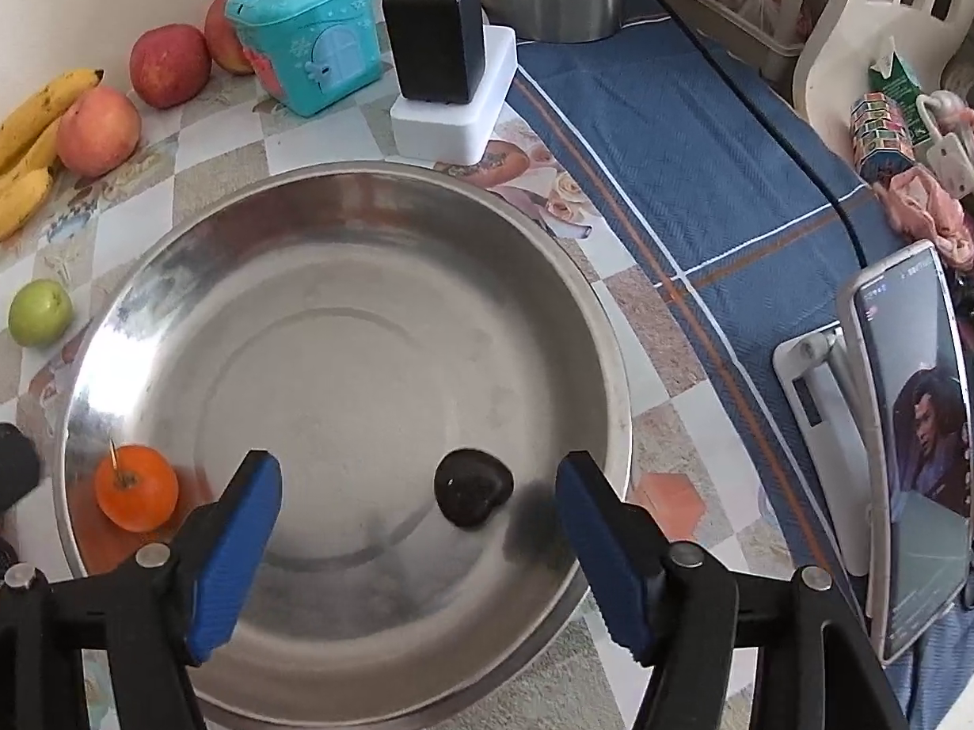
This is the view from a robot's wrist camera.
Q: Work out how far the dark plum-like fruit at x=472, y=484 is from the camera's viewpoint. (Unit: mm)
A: 152 millimetres
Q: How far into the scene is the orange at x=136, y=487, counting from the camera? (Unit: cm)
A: 16.0 centimetres
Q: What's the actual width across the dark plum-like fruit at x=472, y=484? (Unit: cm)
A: 2.6 centimetres
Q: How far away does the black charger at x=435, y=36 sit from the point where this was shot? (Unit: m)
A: 0.194 metres
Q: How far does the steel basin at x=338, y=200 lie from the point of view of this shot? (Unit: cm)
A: 21.9 centimetres
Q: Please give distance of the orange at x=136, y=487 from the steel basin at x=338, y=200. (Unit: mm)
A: 153 millimetres
